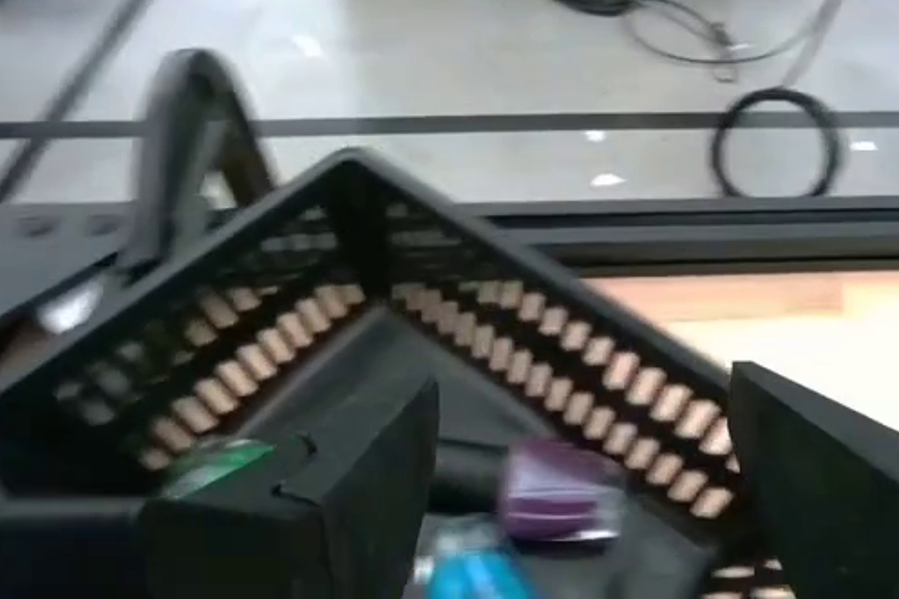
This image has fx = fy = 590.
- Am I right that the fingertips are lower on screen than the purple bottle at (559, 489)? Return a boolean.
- False
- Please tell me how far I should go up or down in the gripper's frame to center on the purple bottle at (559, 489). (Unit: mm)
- Down: 41 millimetres
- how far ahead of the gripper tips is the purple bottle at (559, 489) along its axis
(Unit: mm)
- 20 millimetres
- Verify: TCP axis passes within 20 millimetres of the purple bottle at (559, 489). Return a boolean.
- False
